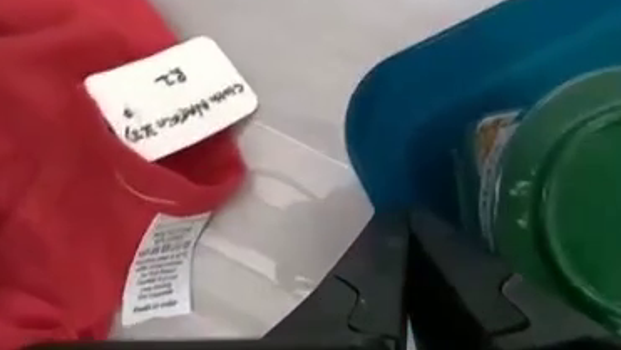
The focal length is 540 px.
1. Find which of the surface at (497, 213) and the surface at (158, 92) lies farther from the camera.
The surface at (158, 92)
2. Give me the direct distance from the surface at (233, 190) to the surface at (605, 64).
~5.4 inches
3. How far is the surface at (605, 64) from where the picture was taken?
~6.9 inches
